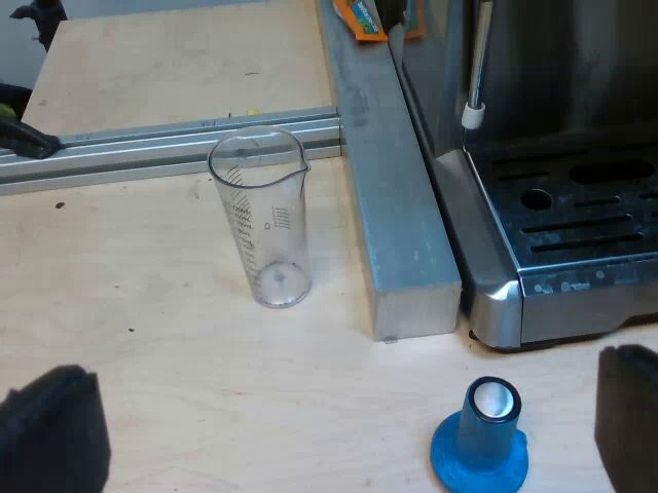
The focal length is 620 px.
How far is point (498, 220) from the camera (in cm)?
37.9
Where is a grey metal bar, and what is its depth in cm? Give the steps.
Location: (396, 205)
Opposite edges: (347, 172), (422, 160)
Size in pixels = √((422 − 347)² + (172 − 160)²) = 76 px
Physical size ≈ 5.2 cm
Distance = focal length × physical size ÷ size in pixels = 620 × 5.2 ÷ 76 = 42.4 cm
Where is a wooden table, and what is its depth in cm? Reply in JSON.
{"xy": [154, 308], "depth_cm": 41.7}
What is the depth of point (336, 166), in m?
0.504
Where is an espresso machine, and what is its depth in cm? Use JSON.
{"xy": [576, 123], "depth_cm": 42.3}
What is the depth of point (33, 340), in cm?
40.5
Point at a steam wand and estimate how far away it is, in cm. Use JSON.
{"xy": [475, 72], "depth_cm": 37.7}
